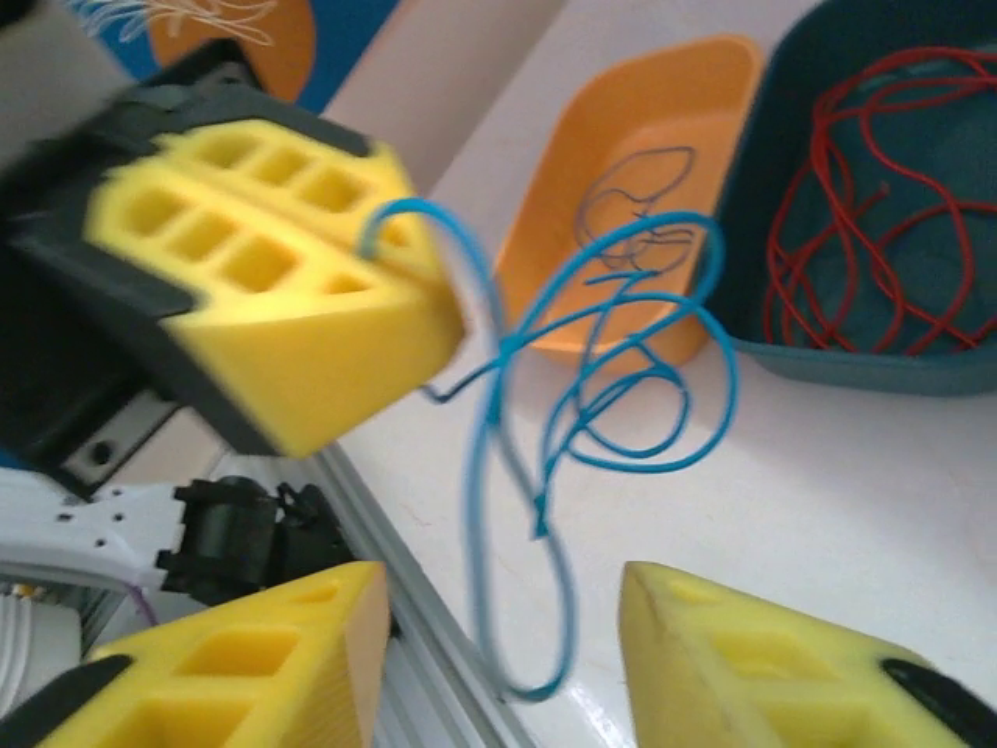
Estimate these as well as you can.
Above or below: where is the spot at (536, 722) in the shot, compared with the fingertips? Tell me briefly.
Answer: In the shot, the spot at (536, 722) is below the fingertips.
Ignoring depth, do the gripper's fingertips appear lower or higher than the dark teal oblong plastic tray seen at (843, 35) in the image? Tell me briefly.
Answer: In the image, the gripper's fingertips appear lower than the dark teal oblong plastic tray seen at (843, 35).
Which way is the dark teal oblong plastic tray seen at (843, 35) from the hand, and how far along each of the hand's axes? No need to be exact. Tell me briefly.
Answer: About 8 in right, 4 in up and 14 in forward.
